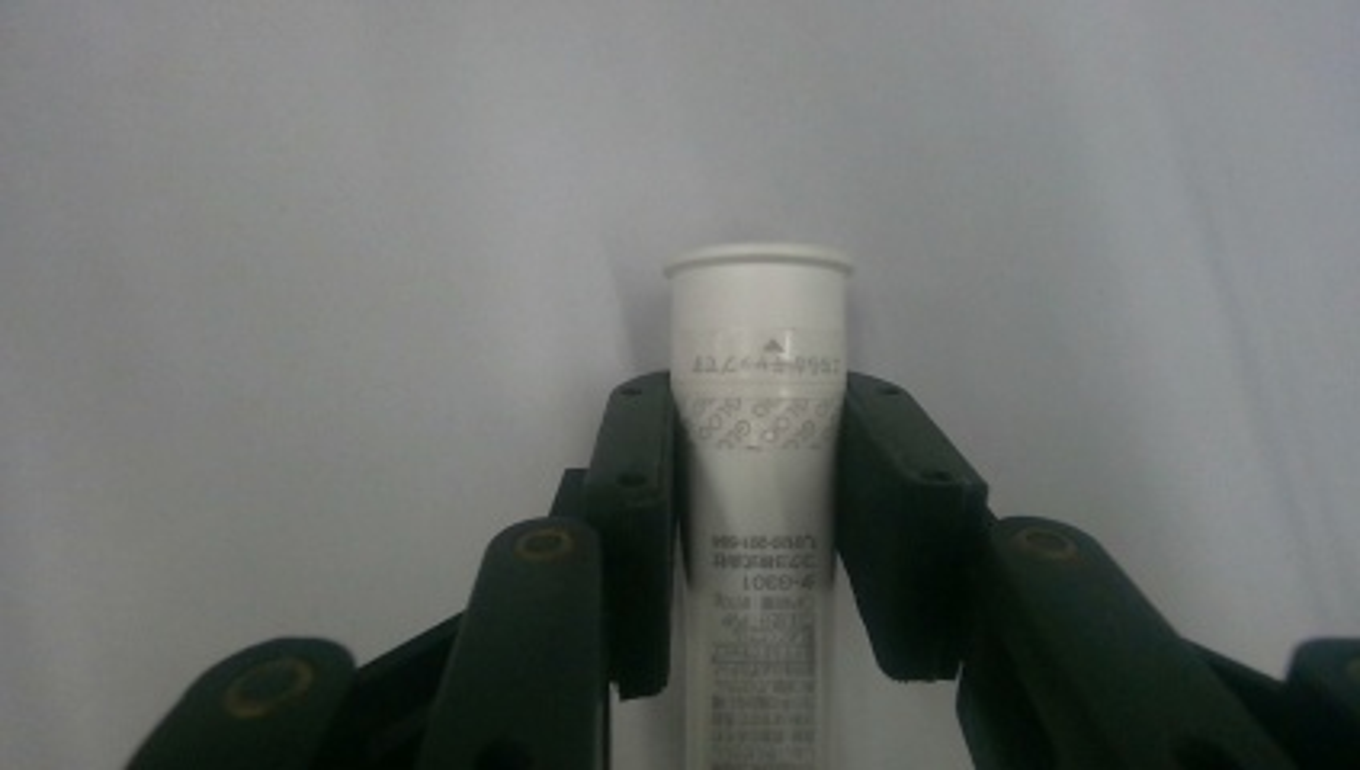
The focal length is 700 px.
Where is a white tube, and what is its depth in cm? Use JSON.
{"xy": [758, 296], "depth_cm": 7.5}
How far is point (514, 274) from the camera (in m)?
0.112
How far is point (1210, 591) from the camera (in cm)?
11.2
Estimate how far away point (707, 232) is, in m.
0.112
